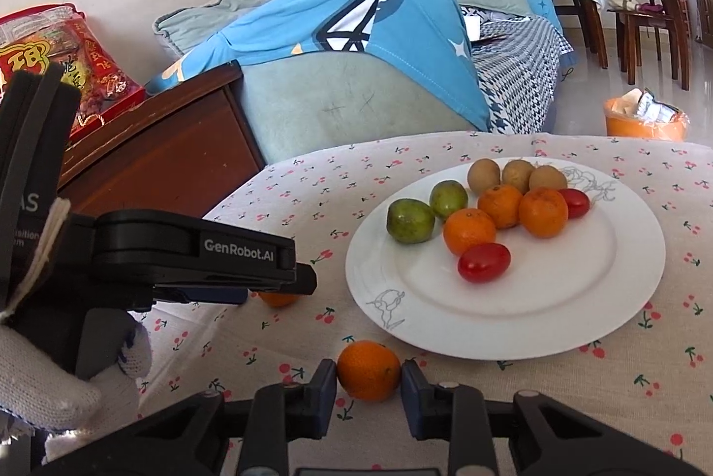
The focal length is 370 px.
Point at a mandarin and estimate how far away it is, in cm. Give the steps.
Position in the image: (468, 227)
Endpoints: (444, 239), (492, 219)
Size in pixels = √((492 - 444)² + (239 - 219)²) = 52 px
Real size ≈ 3.1 cm
Depth = focal length × real size / size in pixels = 370 × 3.1 / 52 = 22.1 cm
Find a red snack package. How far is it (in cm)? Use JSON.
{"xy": [99, 83], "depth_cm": 40.4}
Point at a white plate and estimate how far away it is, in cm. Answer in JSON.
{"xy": [567, 290], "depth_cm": 17.1}
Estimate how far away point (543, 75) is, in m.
0.829
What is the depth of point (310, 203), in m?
0.359
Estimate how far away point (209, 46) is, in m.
0.425
